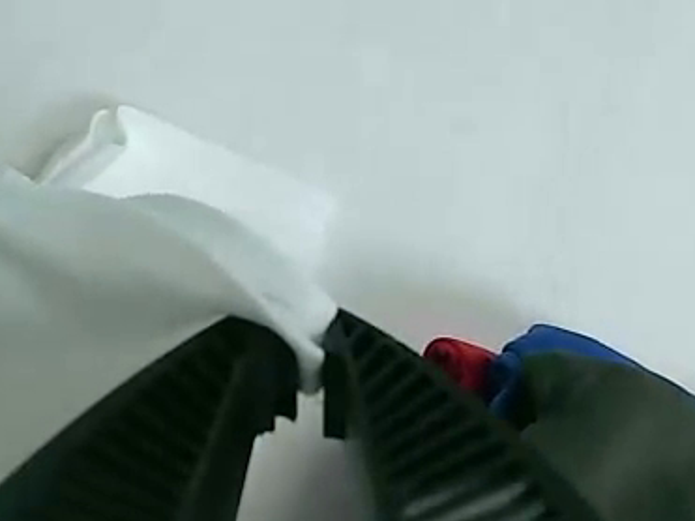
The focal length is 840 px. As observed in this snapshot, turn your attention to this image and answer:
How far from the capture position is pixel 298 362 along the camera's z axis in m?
0.14

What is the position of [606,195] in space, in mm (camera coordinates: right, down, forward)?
(93, -23, 304)

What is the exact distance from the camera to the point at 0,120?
0.840 feet

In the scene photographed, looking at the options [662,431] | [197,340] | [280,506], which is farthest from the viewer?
[280,506]

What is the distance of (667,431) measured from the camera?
0.679 ft

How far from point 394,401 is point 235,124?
17.9 cm

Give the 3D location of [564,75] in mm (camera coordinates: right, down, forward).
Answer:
(81, -69, 313)

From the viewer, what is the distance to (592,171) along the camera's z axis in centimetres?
30.5

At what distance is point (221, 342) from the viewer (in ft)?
0.41

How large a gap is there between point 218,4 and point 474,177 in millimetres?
106

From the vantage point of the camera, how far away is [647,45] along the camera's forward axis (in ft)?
1.07

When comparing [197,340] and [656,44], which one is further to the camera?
[656,44]

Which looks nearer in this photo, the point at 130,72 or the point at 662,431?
the point at 662,431

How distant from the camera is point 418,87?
296 mm

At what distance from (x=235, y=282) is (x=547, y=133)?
0.640ft

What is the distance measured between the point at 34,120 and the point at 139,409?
177 millimetres

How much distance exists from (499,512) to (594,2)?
0.28m

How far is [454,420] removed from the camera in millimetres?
108

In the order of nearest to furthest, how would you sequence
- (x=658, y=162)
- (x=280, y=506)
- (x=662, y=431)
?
1. (x=662, y=431)
2. (x=280, y=506)
3. (x=658, y=162)

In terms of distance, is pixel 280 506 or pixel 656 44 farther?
pixel 656 44

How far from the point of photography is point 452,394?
11.4cm

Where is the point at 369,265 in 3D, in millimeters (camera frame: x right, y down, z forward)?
(7, 1, 274)

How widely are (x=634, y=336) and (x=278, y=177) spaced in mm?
133
